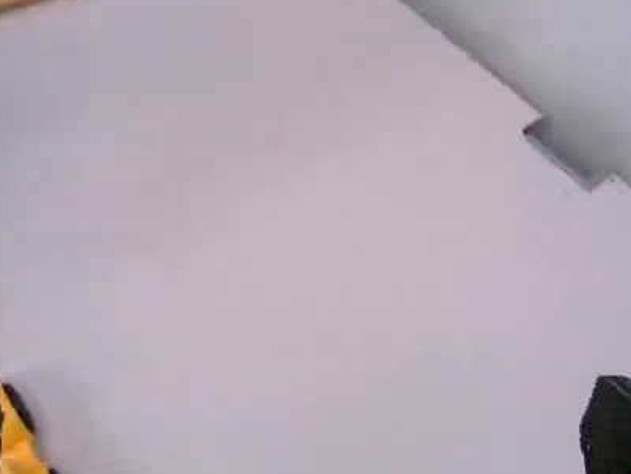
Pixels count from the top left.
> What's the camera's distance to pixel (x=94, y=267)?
Looking through the camera, pixel (x=94, y=267) is about 35.4 centimeters away.
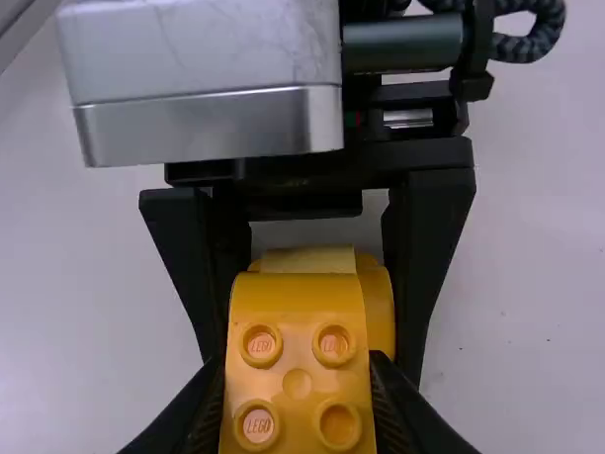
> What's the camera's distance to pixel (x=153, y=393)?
Looking through the camera, pixel (x=153, y=393) is about 14.9 centimeters away.
